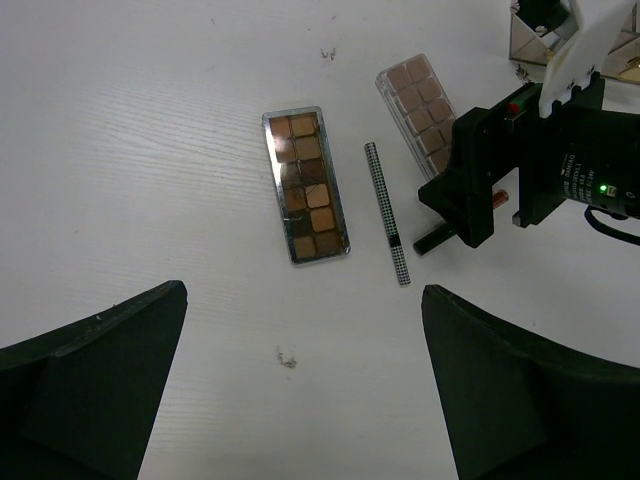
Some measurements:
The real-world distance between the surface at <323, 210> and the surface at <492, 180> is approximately 13.6 cm.
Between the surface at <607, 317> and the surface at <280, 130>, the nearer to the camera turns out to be the surface at <280, 130>.
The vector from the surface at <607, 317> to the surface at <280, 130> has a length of 36.4 cm.
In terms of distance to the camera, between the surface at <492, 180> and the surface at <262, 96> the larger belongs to the surface at <262, 96>.
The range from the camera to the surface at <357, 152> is 34.8 cm.
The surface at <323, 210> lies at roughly 33.3 cm from the camera.
